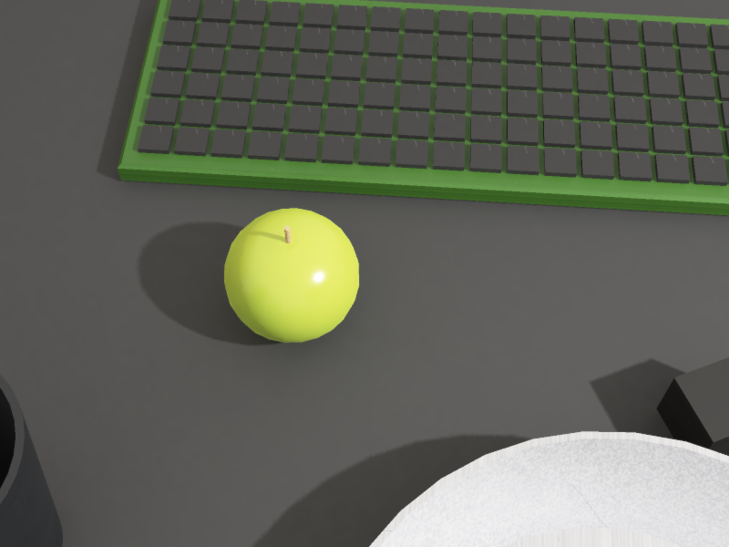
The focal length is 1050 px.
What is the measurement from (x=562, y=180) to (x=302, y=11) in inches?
7.12

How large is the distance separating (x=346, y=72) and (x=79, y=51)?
0.16 m

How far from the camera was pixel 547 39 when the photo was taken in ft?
1.92

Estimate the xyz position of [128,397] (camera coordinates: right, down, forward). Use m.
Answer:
(-0.109, 0.057, 0.484)

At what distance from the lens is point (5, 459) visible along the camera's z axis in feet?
1.42

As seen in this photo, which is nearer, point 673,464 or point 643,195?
point 673,464

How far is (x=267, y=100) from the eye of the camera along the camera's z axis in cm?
55.8

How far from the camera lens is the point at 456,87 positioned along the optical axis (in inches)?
22.11

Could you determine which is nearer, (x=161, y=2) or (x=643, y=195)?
(x=643, y=195)

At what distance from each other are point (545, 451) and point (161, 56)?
30.3cm

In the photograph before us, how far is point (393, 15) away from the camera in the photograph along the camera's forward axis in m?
0.59

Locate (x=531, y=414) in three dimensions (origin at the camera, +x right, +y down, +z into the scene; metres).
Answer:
(0.077, 0.064, 0.480)

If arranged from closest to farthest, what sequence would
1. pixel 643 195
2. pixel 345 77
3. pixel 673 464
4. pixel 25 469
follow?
pixel 25 469 → pixel 673 464 → pixel 643 195 → pixel 345 77

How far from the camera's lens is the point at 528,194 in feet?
1.75

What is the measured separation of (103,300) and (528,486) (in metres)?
0.22

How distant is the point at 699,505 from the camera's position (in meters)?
0.43

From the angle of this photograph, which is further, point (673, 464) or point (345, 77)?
point (345, 77)

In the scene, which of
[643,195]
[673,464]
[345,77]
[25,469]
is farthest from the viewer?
[345,77]

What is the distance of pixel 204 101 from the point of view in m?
0.56

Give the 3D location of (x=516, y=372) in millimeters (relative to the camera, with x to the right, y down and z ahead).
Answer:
(71, 46, 491)

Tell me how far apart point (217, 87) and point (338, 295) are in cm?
16.1

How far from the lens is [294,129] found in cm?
54.7
